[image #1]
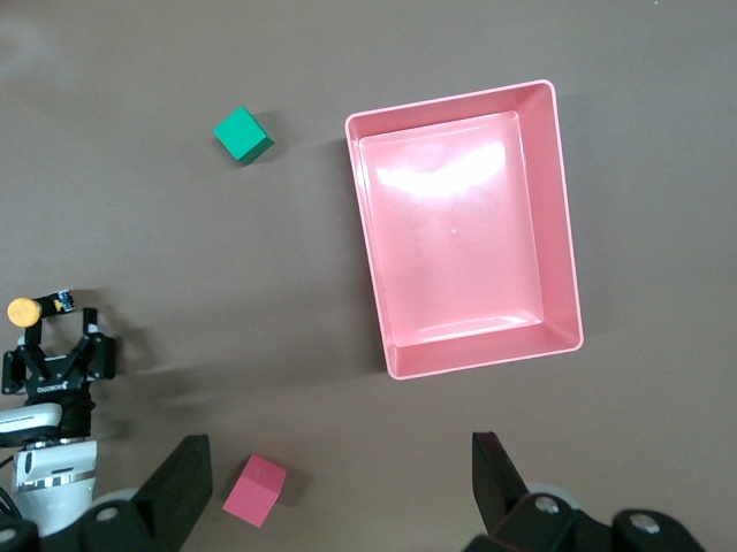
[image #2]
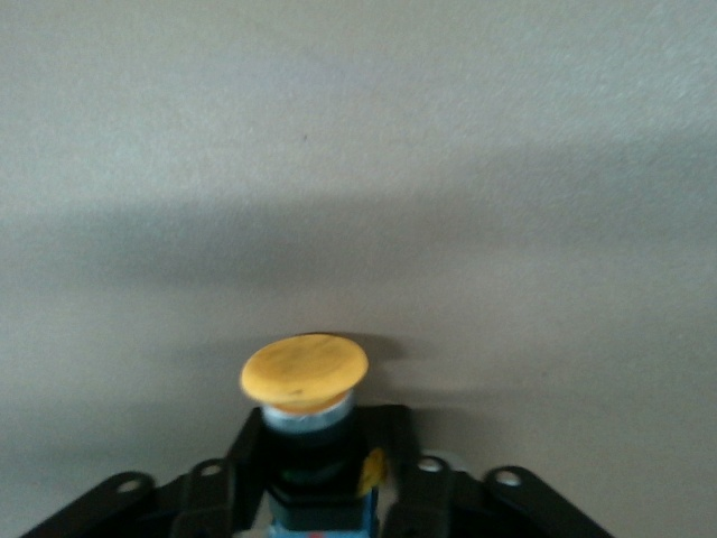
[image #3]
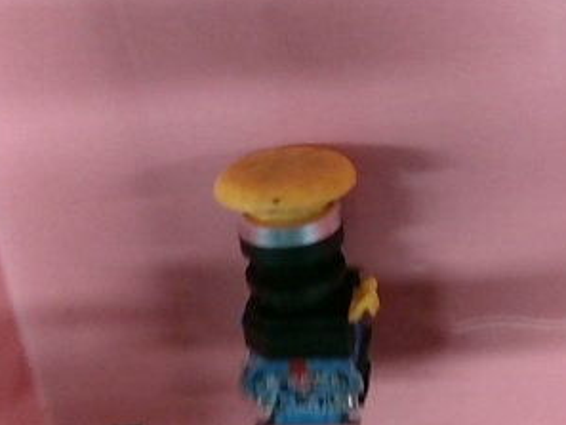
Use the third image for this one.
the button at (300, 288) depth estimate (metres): 0.210
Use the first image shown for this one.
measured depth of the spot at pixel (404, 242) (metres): 0.622
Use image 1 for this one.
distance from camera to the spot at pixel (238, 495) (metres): 0.619
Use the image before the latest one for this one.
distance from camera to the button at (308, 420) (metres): 0.125
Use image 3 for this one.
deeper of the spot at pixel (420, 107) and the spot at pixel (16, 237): spot at pixel (16, 237)
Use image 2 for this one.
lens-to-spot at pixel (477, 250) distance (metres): 0.136
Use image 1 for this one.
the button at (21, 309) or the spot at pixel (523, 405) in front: button at (21, 309)
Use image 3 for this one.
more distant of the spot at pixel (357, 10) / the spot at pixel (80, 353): spot at pixel (80, 353)
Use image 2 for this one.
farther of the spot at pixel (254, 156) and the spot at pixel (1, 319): spot at pixel (1, 319)
